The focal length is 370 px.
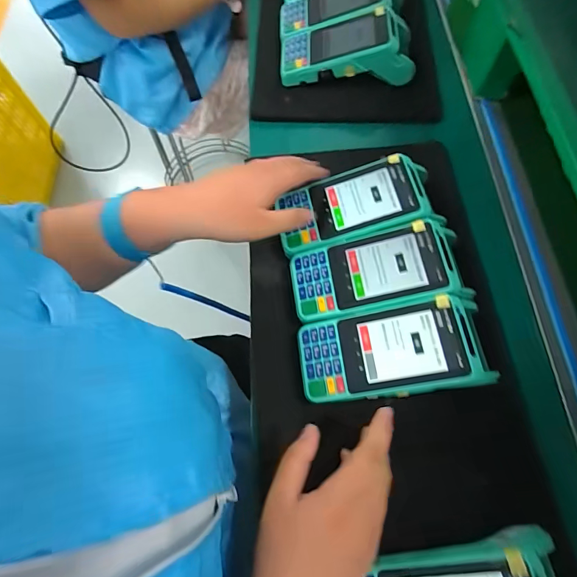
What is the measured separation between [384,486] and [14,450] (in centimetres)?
21.5

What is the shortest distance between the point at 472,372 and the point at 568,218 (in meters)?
0.37

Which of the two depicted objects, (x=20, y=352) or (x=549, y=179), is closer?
(x=20, y=352)

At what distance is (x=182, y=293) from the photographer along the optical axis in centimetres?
58.9

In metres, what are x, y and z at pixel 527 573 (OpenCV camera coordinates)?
(0.158, 0.188, 0.243)

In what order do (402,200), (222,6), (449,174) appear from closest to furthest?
(402,200) < (449,174) < (222,6)

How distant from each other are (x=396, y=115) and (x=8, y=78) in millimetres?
1341

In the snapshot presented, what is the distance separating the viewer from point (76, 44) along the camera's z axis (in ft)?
2.18

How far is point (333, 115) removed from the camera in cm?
48.8

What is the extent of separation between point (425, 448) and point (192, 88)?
0.70 meters

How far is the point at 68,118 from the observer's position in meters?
1.33

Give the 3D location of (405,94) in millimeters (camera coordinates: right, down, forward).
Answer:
(156, -258, 490)

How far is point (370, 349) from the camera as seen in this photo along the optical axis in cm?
32.8

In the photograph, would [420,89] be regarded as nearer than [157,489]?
No

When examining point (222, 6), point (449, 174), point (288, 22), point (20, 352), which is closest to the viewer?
point (20, 352)

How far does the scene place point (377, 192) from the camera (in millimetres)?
374

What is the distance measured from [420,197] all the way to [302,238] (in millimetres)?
123

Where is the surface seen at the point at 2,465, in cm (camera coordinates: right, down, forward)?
(-11.0, 6.8, 14.2)

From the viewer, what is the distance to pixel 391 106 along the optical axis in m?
0.48

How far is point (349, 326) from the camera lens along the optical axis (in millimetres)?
340

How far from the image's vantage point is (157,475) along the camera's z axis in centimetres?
18.5

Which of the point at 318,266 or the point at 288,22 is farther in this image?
the point at 288,22

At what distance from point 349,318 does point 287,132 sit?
29.4cm
